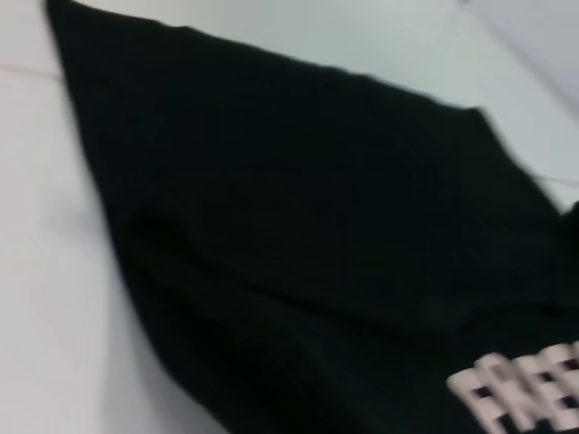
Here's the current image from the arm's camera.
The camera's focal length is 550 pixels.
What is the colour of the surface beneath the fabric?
The surface beneath the fabric is white or off-white.
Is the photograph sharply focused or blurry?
Blurry
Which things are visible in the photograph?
A dark piece of fabric, a pale surface and a checkered pattern in the lower right corner are visible.
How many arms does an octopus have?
Eight arms
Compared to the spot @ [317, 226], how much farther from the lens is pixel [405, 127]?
18.4 centimeters, approximately.
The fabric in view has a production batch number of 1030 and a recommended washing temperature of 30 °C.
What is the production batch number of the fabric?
1030
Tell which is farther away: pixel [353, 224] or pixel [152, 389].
pixel [353, 224]
